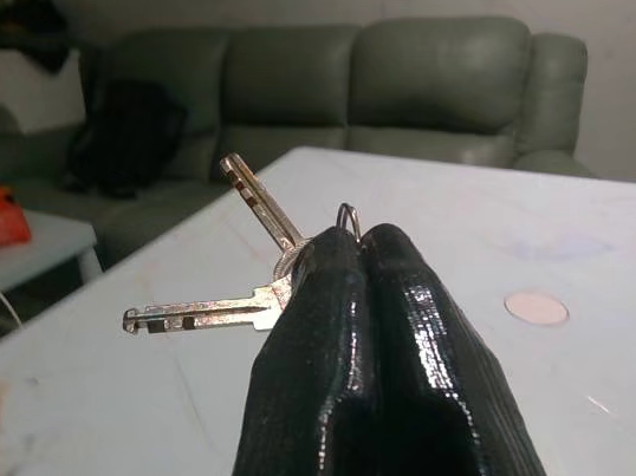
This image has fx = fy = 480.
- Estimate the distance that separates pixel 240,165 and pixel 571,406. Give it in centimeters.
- 27.0 centimeters
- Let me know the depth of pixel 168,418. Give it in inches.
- 11.6 inches
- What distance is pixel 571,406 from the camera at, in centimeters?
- 29.5 centimeters
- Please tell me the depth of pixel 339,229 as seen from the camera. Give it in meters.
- 0.098 meters
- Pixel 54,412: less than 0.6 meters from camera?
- yes
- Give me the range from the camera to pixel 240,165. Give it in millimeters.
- 136 millimeters
